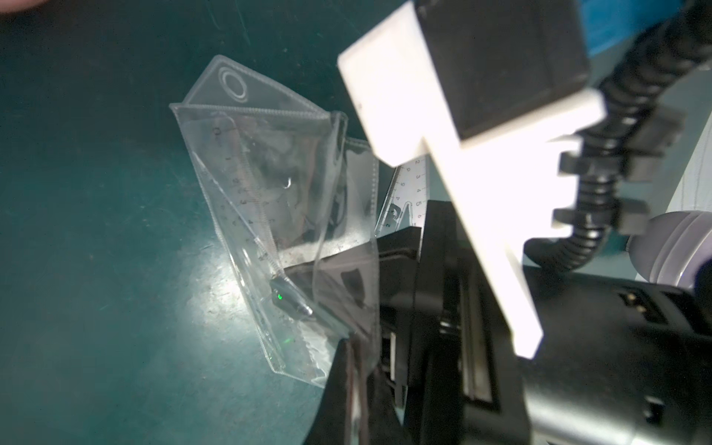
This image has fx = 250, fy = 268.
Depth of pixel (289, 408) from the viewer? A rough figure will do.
It's about 20 centimeters away.
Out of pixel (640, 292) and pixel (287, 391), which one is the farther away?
I'd go with pixel (287, 391).
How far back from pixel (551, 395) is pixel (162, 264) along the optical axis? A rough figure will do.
That's about 5 centimeters.
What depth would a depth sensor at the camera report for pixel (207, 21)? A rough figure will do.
Somewhere near 10 centimeters.
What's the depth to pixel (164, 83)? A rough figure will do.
The camera is 10 centimeters from pixel (164, 83).
